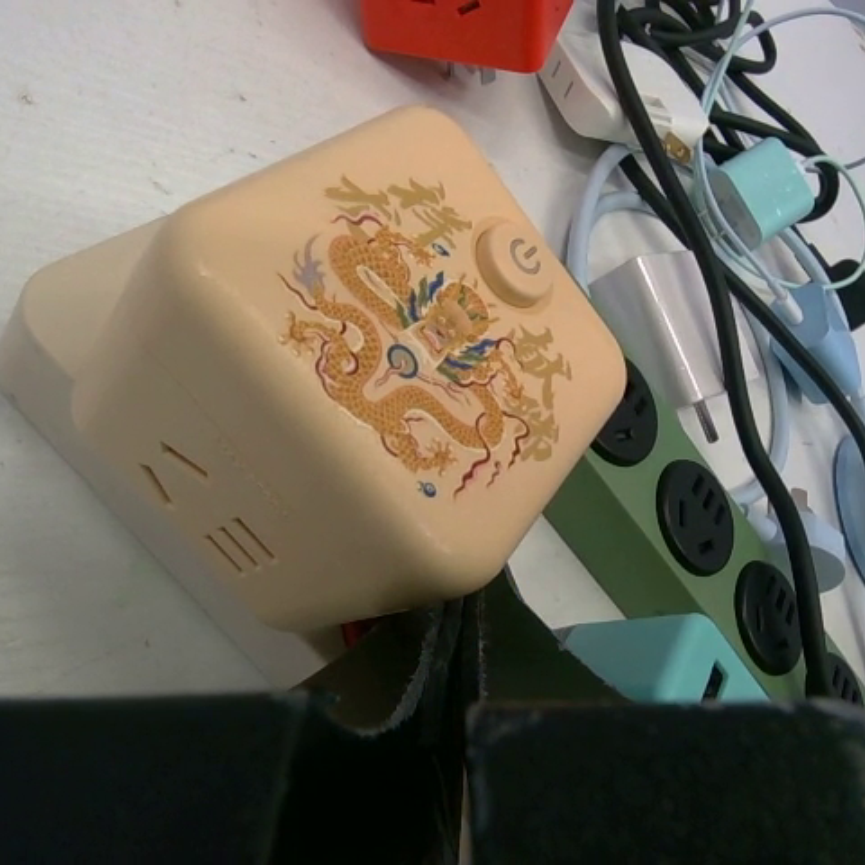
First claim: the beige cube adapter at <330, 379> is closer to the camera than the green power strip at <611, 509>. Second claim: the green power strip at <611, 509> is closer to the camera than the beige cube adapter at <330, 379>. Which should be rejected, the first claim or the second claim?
the second claim

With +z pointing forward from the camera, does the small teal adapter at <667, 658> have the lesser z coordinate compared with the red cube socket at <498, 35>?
yes

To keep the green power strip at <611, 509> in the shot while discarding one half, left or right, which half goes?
left

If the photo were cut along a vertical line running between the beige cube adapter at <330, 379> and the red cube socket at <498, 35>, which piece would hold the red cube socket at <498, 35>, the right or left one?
right

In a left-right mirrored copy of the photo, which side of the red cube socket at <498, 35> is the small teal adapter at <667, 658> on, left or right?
left

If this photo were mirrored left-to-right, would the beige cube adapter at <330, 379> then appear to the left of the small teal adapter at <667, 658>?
no

